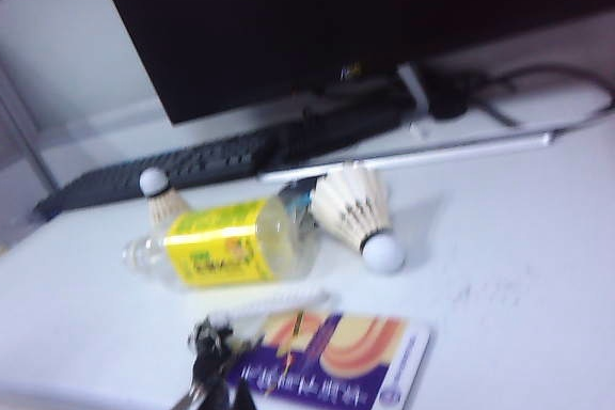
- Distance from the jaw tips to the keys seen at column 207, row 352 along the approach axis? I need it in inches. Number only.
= 5.5
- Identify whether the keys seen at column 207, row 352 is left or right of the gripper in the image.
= left
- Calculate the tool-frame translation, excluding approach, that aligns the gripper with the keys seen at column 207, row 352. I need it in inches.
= left by 1.5 and down by 6.1
